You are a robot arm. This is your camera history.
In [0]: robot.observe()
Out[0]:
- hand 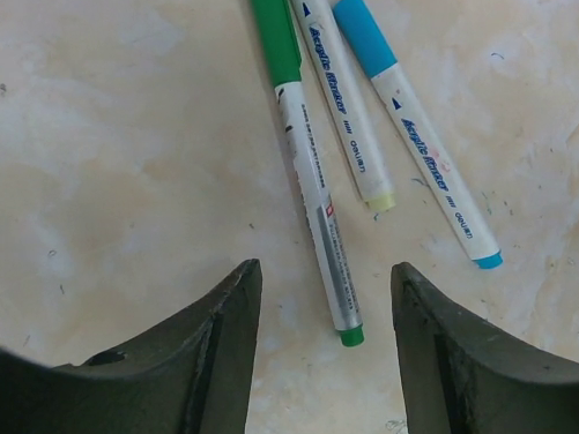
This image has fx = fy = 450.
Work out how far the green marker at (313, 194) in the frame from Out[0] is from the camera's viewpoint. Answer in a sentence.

Its depth is about 16.5 centimetres.

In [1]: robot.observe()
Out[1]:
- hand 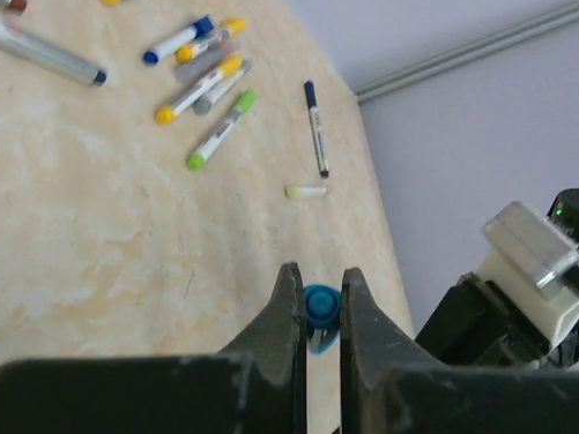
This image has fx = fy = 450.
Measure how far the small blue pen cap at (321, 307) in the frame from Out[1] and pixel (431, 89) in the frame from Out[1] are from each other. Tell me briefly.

Roughly 88.9 centimetres in a straight line.

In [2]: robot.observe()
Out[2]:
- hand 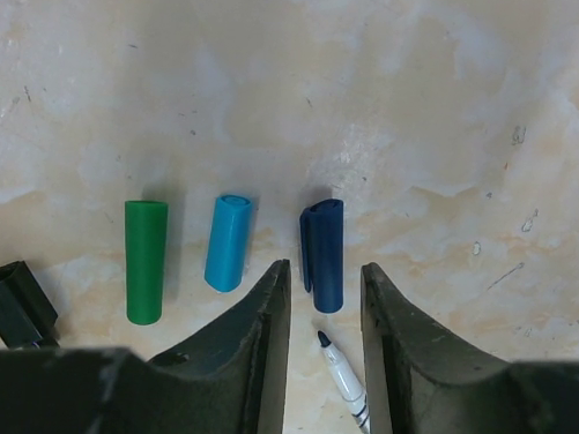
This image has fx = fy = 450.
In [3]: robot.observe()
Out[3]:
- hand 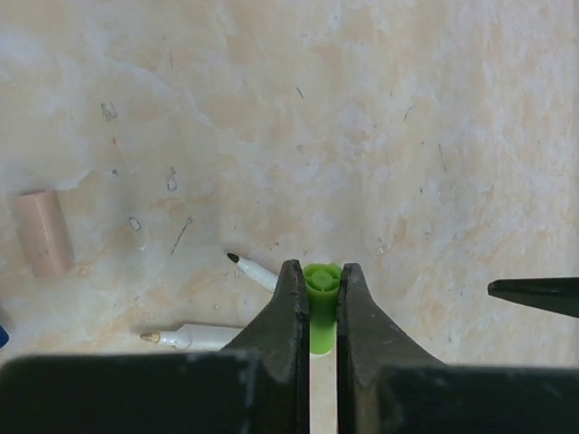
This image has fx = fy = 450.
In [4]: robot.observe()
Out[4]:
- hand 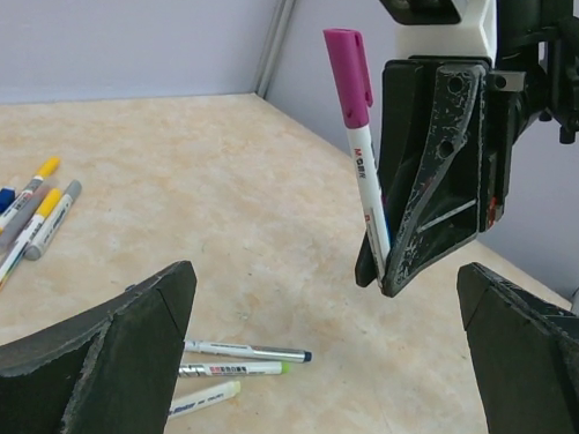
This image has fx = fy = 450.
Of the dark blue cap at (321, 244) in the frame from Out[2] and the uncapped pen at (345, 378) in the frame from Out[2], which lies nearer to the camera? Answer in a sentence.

The dark blue cap is closest.

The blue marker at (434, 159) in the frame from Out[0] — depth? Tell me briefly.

Around 17.4 centimetres.

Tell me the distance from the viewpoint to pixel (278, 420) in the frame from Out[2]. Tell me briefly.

10.3 centimetres or so.

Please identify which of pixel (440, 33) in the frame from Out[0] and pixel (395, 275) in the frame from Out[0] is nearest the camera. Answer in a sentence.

Pixel (395, 275) in the frame from Out[0] is nearer.

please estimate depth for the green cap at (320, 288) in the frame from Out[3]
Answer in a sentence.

I'd estimate 11.9 centimetres.

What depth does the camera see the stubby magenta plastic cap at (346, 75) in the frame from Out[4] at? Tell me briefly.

18.0 centimetres, roughly.

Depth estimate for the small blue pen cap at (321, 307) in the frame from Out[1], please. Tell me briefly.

10.3 centimetres.

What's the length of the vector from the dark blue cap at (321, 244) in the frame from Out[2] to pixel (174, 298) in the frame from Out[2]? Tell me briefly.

approx 5.6 centimetres

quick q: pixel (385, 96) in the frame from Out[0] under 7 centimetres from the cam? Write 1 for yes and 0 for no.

0

